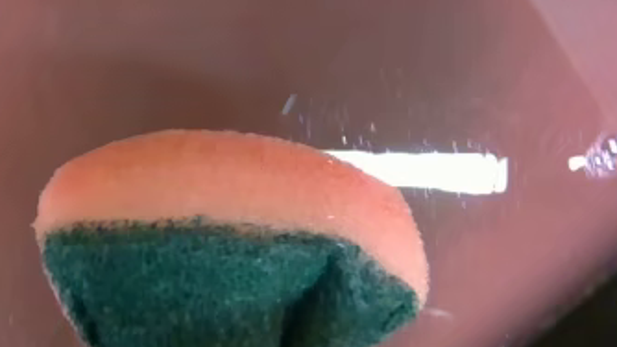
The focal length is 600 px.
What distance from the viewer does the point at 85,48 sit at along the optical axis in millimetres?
133

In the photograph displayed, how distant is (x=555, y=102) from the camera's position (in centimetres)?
15.5

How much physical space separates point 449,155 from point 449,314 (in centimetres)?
4.1

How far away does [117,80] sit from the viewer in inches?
5.33

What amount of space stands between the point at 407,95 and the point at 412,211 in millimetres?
28

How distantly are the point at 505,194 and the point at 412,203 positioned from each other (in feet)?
0.07

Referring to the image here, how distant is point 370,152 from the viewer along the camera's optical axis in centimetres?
14.9

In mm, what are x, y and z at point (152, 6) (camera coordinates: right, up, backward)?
(-35, 38, -134)

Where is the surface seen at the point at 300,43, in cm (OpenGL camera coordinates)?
(-0.3, 3.0, -14.2)

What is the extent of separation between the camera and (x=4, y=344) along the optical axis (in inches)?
5.56

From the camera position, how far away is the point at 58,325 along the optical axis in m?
0.14

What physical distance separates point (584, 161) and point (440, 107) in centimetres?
3.8

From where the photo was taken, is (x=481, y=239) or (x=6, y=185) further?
(x=481, y=239)

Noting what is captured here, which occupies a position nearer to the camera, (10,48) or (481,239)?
(10,48)

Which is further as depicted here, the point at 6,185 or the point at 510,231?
the point at 510,231

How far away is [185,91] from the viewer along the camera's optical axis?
0.456 feet

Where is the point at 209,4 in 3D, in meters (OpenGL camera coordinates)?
(-0.023, 0.038, -0.137)

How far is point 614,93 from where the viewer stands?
0.514 feet

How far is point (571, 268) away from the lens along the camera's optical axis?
6.42 inches

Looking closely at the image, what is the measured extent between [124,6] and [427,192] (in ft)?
0.28

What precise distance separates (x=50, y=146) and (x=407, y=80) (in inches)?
3.35
